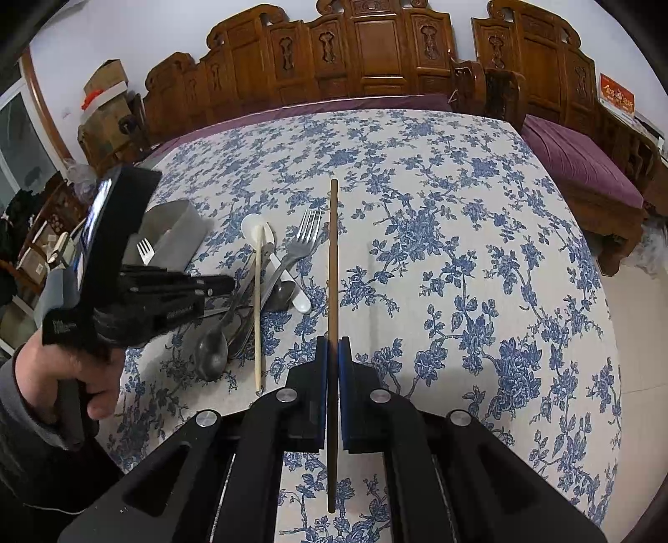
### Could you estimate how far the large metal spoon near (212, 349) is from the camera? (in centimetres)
20.4 cm

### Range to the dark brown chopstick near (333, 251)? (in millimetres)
153 mm

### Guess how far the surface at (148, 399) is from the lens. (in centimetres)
19.9 cm

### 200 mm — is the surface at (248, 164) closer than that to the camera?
no

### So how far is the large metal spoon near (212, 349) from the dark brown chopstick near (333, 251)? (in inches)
5.6 in

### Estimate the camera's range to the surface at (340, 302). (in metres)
0.231 m

